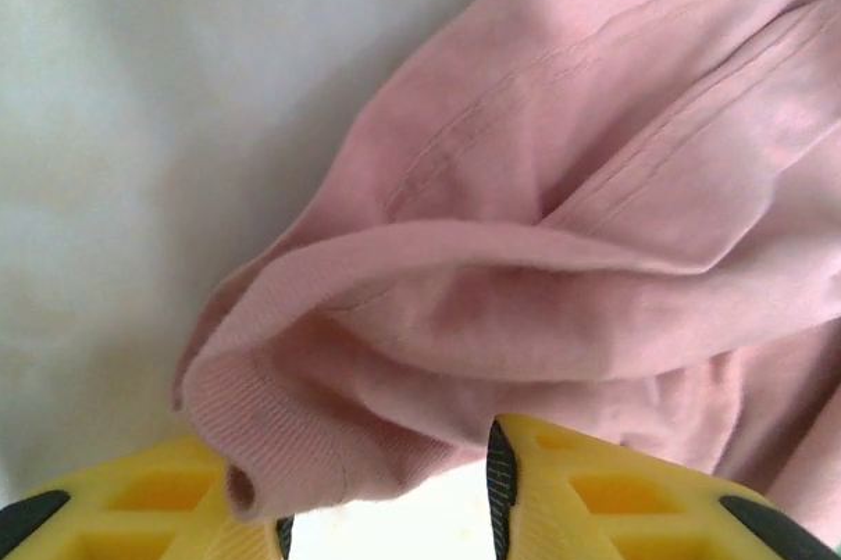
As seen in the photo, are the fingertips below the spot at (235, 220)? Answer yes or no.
yes
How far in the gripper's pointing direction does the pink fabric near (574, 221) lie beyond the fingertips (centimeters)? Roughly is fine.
roughly 3 centimeters
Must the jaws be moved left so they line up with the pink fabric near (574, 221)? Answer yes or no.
no
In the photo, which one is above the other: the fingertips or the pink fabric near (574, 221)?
the pink fabric near (574, 221)
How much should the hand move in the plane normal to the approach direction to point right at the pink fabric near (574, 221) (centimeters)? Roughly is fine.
4 centimeters to the right; 3 centimeters up
